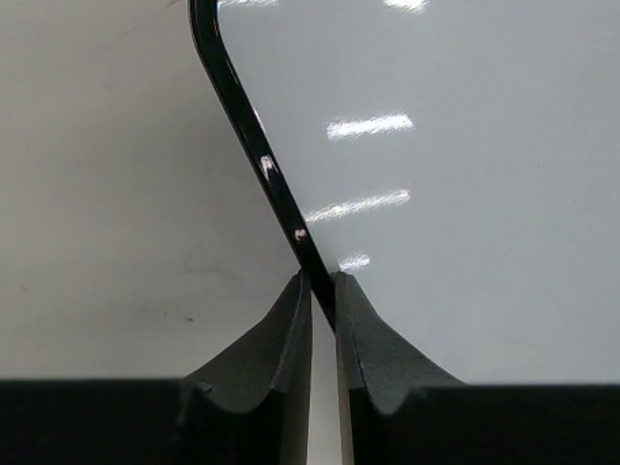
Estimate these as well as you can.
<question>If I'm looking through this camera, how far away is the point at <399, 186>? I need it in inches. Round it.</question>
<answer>Roughly 6 inches.</answer>
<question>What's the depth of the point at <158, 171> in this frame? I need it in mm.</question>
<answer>Close to 288 millimeters.</answer>
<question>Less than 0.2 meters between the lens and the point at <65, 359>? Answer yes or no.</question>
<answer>No</answer>
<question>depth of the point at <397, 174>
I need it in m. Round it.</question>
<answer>It's about 0.15 meters away.</answer>
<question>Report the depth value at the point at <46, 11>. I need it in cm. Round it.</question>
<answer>Depth: 30 centimeters.</answer>
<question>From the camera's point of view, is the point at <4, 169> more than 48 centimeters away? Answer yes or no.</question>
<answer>No</answer>
